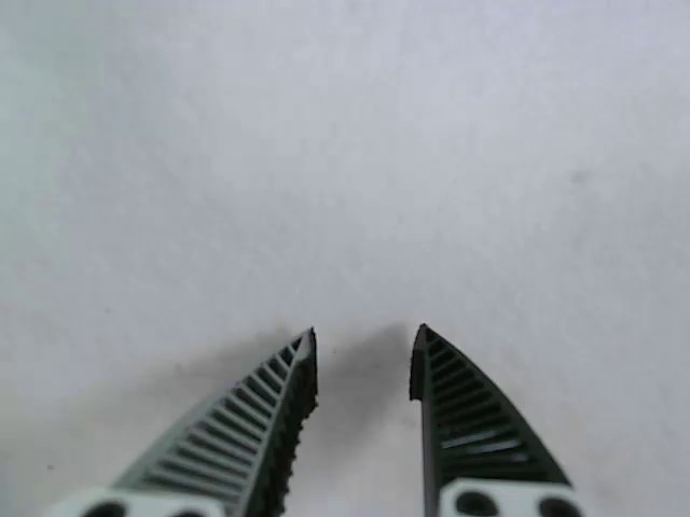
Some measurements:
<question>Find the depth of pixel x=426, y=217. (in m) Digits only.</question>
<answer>0.135</answer>
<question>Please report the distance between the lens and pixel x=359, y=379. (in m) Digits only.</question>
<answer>0.130</answer>
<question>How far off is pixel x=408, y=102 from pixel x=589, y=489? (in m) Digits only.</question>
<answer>0.117</answer>
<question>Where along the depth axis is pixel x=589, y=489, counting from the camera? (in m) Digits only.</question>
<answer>0.133</answer>
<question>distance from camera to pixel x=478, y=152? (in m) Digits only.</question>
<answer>0.137</answer>
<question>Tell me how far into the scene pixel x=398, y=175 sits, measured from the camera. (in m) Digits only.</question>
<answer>0.135</answer>
